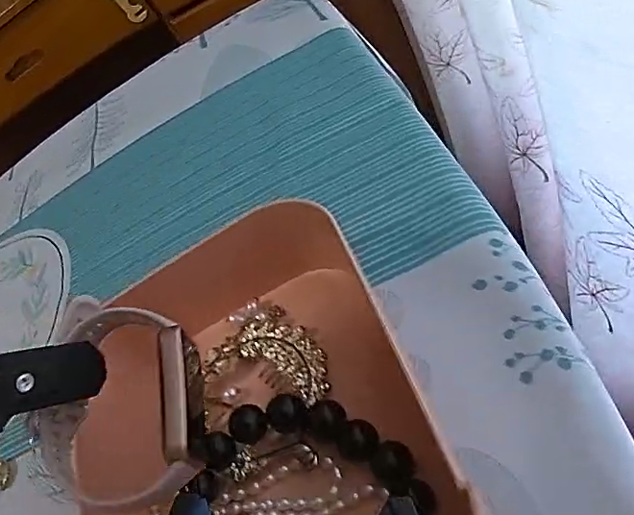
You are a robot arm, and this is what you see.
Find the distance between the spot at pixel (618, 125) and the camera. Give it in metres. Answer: 0.294 metres
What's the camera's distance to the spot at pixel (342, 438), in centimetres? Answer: 19.9 centimetres
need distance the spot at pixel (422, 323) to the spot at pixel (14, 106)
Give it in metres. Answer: 1.001 metres
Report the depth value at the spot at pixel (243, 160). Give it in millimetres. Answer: 351 millimetres
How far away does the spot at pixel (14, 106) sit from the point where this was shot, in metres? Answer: 0.969 metres
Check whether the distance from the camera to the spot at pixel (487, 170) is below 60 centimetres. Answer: No
